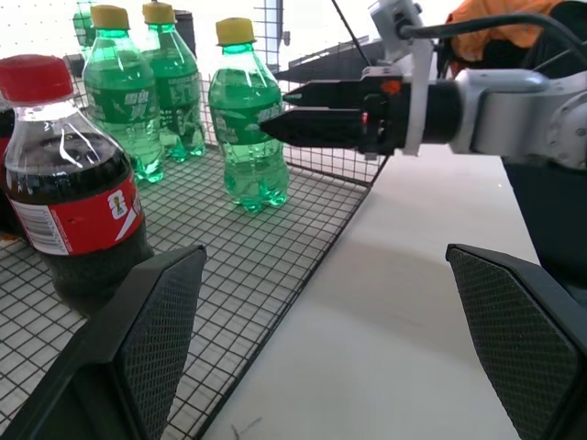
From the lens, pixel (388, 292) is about 26.8 centimeters away.
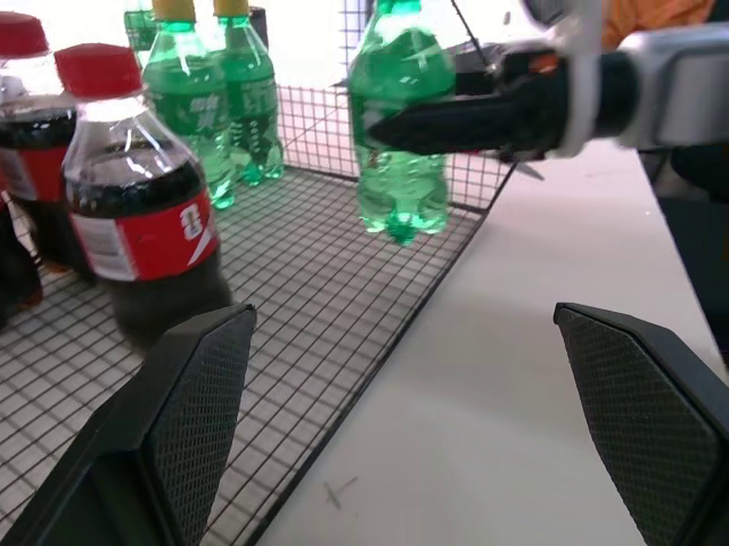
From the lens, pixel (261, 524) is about 18.1 centimeters away.
